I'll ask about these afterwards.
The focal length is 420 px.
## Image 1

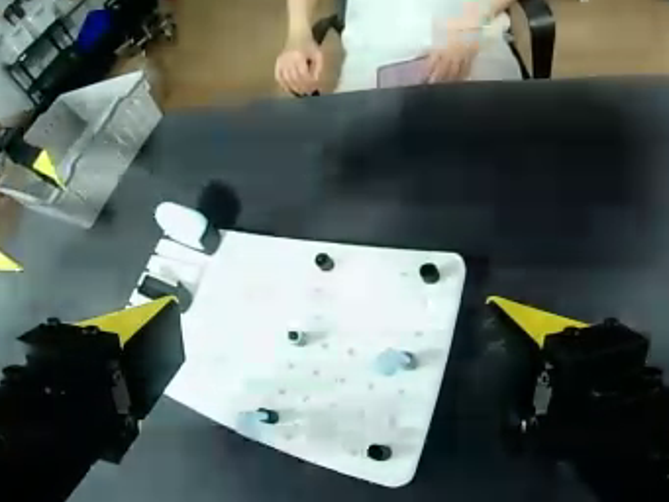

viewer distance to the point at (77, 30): 353 centimetres
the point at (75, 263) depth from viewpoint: 47 centimetres
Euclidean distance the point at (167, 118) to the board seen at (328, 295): 43 centimetres
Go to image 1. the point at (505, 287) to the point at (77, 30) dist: 505 centimetres
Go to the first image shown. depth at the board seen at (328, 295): 30 centimetres
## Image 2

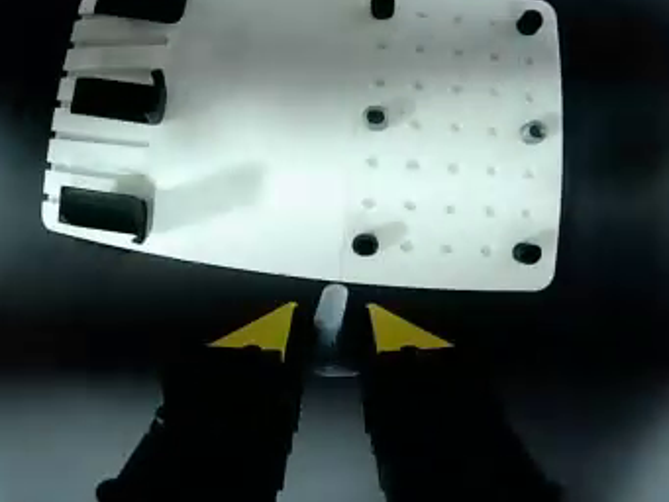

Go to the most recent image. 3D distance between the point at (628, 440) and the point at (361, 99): 28 centimetres
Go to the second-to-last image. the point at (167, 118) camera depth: 57 centimetres
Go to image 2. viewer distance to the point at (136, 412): 23 centimetres
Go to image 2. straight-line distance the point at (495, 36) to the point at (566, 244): 12 centimetres
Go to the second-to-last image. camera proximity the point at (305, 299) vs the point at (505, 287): the point at (505, 287)
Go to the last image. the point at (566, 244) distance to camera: 20 centimetres
